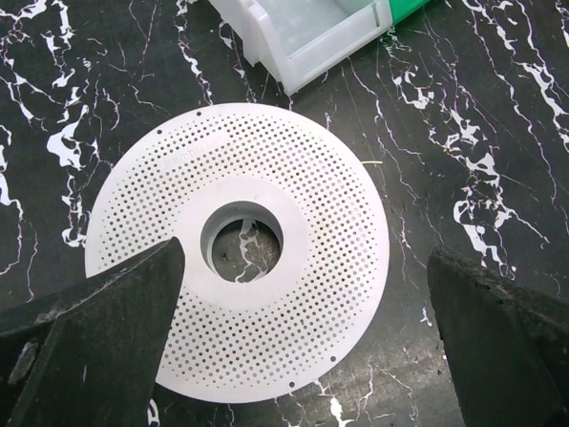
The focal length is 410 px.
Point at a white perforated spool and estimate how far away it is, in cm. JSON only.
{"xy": [263, 331], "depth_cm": 26.0}
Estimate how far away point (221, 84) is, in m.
0.37
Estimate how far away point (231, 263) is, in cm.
33.4
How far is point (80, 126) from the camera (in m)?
0.35
